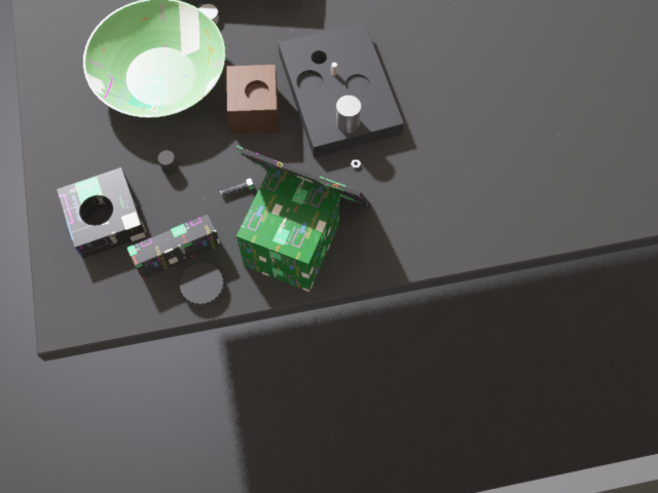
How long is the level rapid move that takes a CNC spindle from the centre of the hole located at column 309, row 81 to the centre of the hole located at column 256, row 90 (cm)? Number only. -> 6.9
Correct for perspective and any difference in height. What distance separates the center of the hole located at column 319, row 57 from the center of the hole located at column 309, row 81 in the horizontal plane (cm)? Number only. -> 3.7
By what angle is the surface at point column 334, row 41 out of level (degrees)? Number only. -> 0
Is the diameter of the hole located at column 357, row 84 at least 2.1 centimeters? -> yep
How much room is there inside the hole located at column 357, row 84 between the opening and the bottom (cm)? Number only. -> 0.4
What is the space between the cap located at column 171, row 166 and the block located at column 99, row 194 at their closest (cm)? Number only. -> 4.2
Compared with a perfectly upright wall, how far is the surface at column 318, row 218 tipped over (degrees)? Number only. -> 90
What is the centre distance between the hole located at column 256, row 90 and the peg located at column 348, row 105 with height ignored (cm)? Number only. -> 11.1
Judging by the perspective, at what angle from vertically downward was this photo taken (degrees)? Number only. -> 22
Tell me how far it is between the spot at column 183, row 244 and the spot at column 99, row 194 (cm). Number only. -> 12.2
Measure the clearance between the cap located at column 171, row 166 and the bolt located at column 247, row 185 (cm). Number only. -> 6.2
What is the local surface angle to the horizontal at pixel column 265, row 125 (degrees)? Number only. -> 90
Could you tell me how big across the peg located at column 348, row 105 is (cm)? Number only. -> 2.8
